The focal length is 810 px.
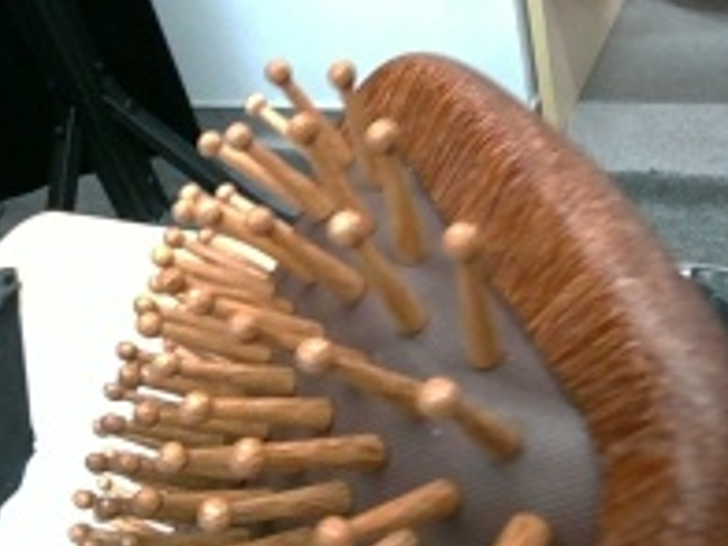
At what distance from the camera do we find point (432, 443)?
0.205 feet

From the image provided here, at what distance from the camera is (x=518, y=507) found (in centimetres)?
6.9

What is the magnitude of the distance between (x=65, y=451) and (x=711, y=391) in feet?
1.126

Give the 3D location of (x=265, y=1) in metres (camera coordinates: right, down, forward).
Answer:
(-0.186, -0.508, 1.491)

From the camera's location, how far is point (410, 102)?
80mm

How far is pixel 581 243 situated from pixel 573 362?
0.010 metres

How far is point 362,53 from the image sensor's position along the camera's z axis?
1.487 m

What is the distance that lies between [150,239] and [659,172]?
1.089 m

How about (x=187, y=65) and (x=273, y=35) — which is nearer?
(x=273, y=35)

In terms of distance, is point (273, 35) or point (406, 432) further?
point (273, 35)

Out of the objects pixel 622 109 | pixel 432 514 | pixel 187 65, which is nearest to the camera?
pixel 432 514

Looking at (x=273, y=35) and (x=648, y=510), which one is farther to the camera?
(x=273, y=35)

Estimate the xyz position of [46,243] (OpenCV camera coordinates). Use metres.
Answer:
(-0.210, -0.020, 0.515)

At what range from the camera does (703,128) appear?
143.4 centimetres

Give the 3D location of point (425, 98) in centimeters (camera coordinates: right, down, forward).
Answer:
(0.6, -1.7, 7.8)

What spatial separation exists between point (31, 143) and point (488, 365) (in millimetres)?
1596

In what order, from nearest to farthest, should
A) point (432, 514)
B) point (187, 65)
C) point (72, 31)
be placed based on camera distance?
point (432, 514), point (72, 31), point (187, 65)

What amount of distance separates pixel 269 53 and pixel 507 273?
5.176 feet

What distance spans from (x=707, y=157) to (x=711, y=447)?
4.727ft

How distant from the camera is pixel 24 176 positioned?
1506mm

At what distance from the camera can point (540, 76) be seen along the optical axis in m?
1.394

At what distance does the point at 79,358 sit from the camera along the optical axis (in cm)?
39.8

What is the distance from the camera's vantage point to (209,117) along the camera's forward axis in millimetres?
1763
